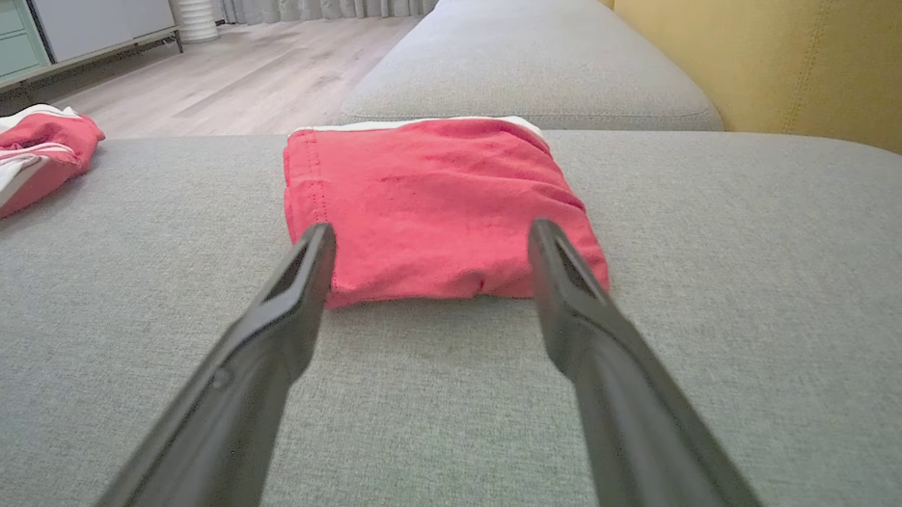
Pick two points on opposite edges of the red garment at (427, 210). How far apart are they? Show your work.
Real size ≈ 16.6 cm
Endpoints: (286, 218), (582, 203)
Size in pixels = √((582 - 286)² + (218 - 203)²) = 296 px
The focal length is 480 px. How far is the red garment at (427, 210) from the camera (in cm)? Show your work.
Distance = focal length × real size / size in pixels = 480 × 16.6 / 296 = 26.9 cm
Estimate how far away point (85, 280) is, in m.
0.29
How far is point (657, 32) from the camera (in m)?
1.02
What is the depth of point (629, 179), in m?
0.36
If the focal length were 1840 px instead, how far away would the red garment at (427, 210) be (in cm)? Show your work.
Distance = focal length × real size / size in pixels = 1840 × 16.6 / 296 = 103.2 cm
